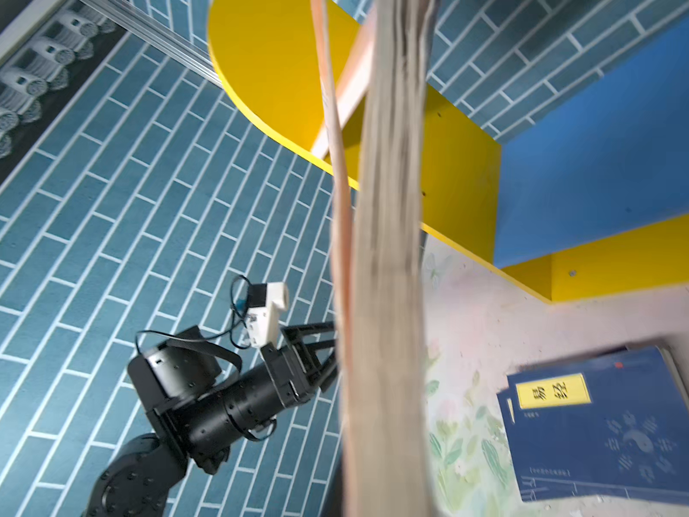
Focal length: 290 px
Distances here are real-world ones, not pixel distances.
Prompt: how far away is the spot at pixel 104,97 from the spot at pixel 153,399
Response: about 63.7 cm

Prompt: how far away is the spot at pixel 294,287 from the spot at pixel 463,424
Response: about 44.7 cm

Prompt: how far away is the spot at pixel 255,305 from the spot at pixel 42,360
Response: about 44.5 cm

